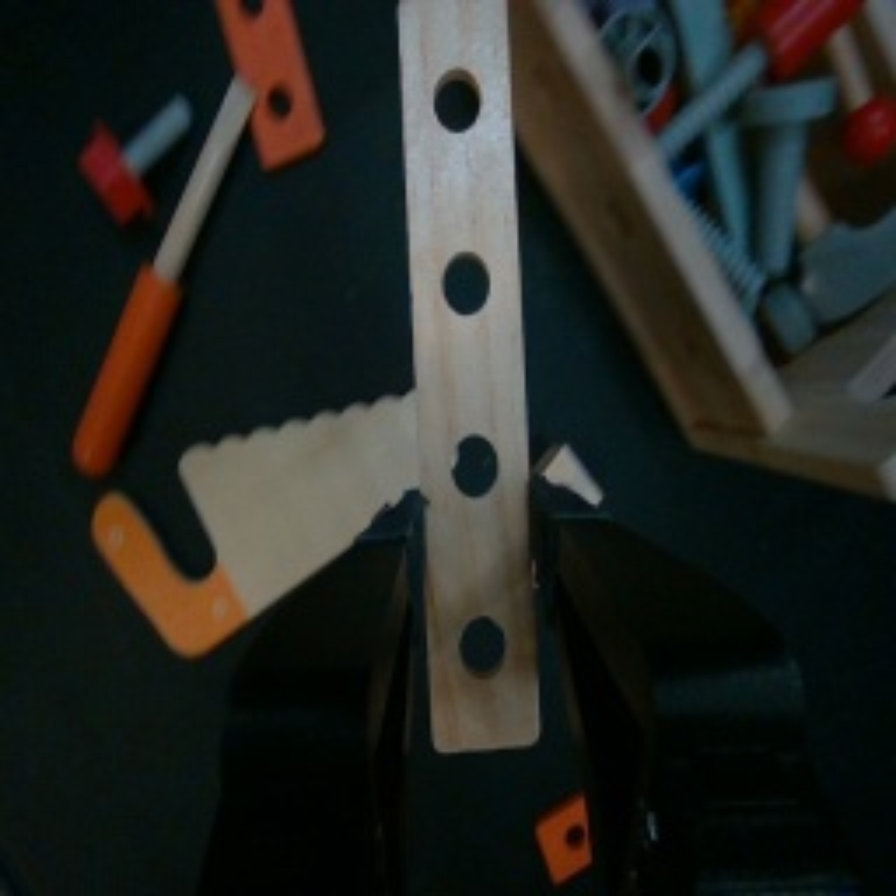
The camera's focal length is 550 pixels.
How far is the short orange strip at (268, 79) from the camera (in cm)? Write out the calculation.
Actual span ≈ 2.9 cm
Edge pixels: (245, 86), (305, 69)
Apparent span = √((305 - 245)² + (86 - 69)²) = 62 px
Depth = focal length × actual span / apparent span = 550 × 2.9 / 62 = 25.7 cm
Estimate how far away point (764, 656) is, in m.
0.073
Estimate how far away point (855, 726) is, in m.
0.314
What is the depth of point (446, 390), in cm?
13.6
